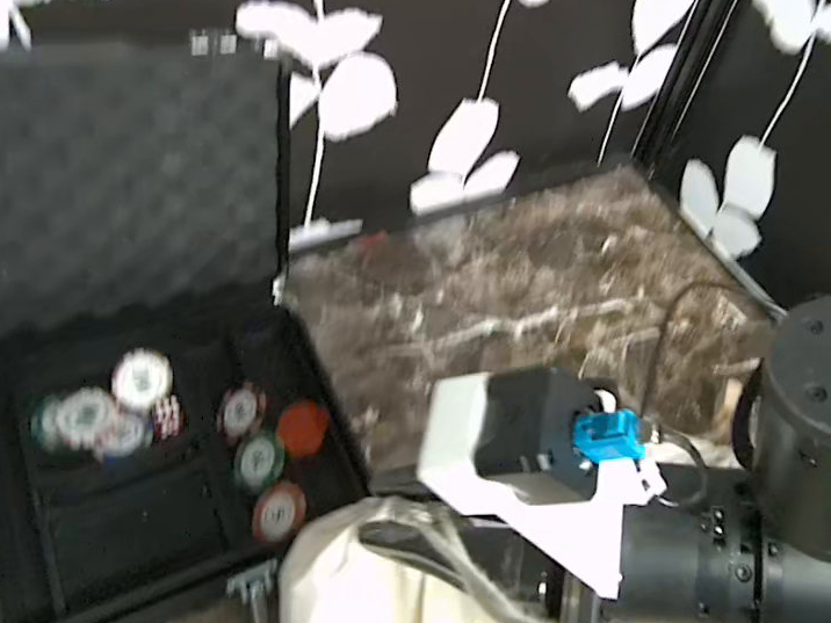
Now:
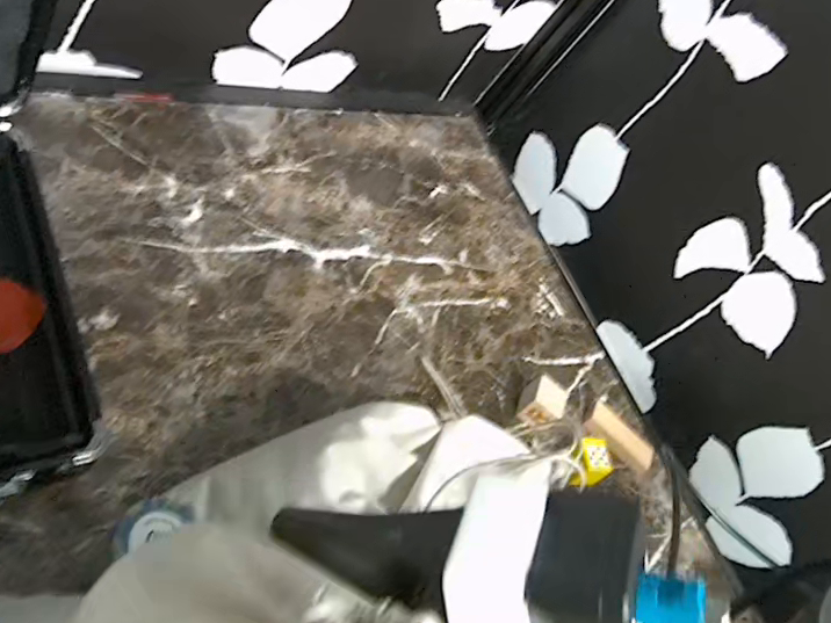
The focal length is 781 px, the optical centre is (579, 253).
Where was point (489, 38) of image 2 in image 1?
[624, 98]
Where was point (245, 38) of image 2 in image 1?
[427, 170]
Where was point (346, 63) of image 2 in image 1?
[511, 159]
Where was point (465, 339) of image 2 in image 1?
[655, 364]
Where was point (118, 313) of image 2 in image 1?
[379, 408]
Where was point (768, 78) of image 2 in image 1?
out of view
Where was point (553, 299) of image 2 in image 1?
[733, 309]
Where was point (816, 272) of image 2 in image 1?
out of view
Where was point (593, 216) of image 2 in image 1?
[759, 222]
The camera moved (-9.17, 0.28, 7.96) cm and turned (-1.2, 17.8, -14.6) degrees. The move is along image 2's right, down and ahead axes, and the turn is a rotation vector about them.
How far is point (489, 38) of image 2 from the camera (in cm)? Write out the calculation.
Match in image 1: (624, 98)
Lens distortion: small, but non-square pixels can throw off triangulation
Estimated depth ≈ 85.4 cm
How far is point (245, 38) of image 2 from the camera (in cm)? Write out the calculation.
Match in image 1: (427, 170)
Lens distortion: small, but non-square pixels can throw off triangulation
Estimated depth ≈ 66.0 cm
